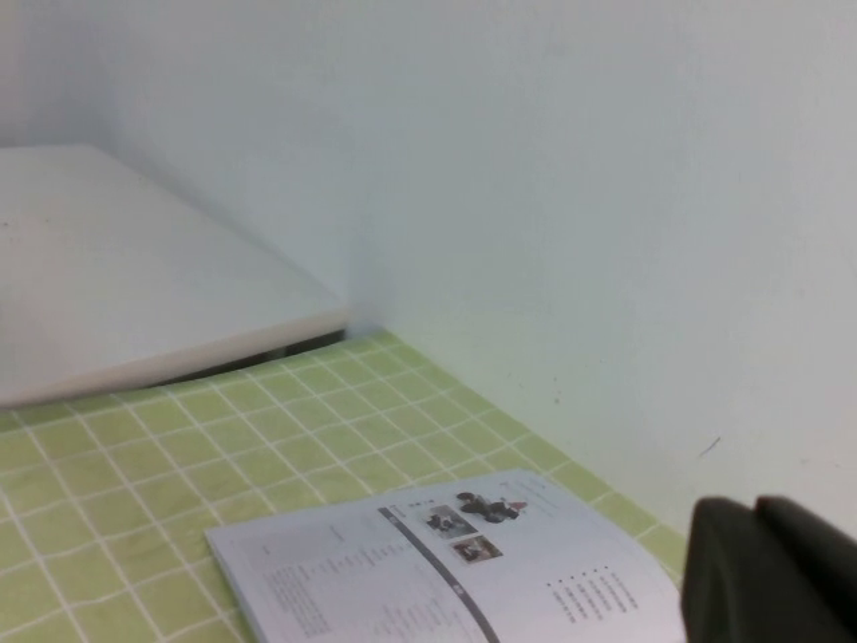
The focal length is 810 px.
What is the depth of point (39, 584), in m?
0.520
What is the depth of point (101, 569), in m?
0.541
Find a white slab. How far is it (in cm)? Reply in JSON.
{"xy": [122, 280], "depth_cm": 91.4}
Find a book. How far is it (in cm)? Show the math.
Pixel: (455, 576)
Opposite edges: (214, 556), (652, 556)
Apparent span = 652 - 214 = 438 px
Actual span ≈ 31.5 cm
Depth = focal length * actual span / apparent span = 810 * 31.5 / 438 = 58.3 cm
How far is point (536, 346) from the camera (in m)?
0.767
